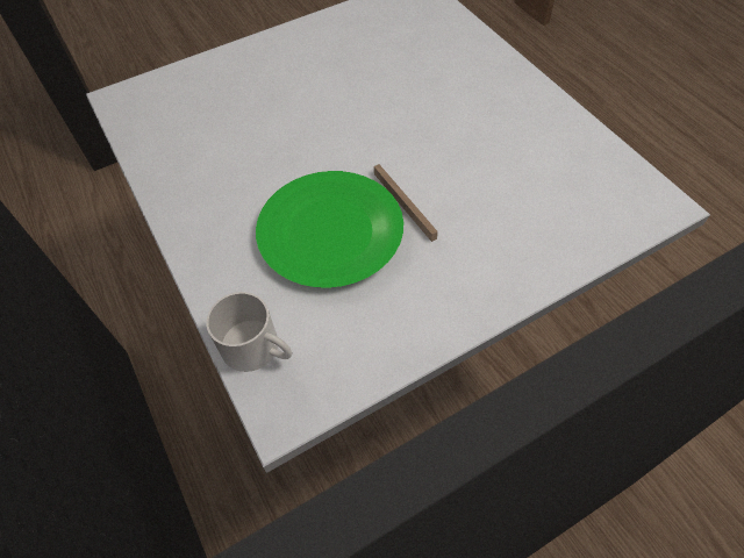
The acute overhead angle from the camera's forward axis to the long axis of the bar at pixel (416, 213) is 29°.
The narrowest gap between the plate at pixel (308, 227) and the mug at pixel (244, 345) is 3in.
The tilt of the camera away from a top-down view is 33°.
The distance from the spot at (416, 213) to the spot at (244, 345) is 14in.
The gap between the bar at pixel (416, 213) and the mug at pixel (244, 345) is 11in.
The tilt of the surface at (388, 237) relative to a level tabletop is 18°.
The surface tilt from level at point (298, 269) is 18°.
